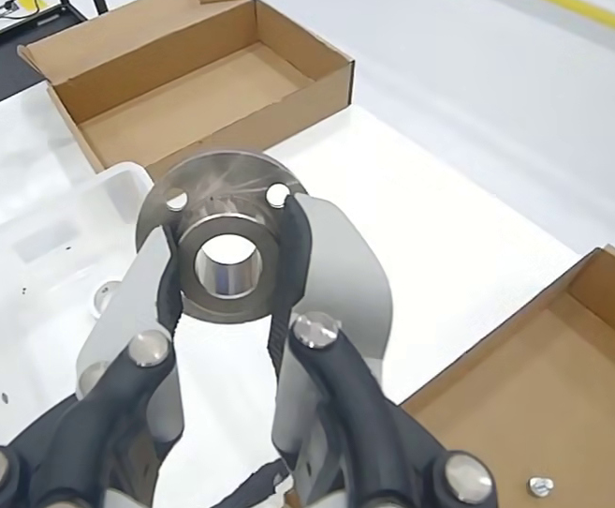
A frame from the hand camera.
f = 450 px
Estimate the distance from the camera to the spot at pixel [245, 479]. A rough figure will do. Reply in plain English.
I'd estimate 35 cm.

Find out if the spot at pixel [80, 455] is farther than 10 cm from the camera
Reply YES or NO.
NO

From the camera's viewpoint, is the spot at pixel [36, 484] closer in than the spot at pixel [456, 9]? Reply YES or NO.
YES

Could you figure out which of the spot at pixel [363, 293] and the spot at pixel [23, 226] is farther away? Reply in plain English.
the spot at pixel [23, 226]

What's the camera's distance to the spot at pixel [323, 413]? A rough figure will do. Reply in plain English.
It's 9 cm away.

